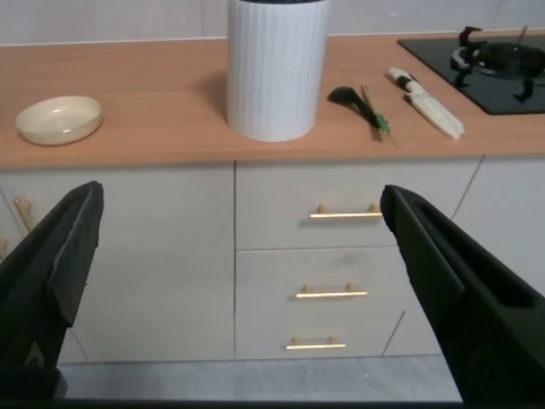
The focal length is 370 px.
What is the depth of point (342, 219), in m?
0.655
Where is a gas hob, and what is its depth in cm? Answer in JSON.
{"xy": [503, 68], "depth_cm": 73.3}
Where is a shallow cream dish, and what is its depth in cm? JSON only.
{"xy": [59, 119], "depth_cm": 62.6}
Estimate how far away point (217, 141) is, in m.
0.555
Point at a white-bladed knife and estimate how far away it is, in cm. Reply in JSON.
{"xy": [428, 102], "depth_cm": 62.9}
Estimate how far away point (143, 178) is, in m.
0.590
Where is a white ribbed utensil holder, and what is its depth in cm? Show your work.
Position in the image: (278, 66)
Edges: (228, 71), (321, 71)
Apparent span = 321 − 228 = 93 px
True span ≈ 13.1 cm
Depth = focal length × true span ÷ apparent span = 370 × 13.1 ÷ 93 = 52.1 cm
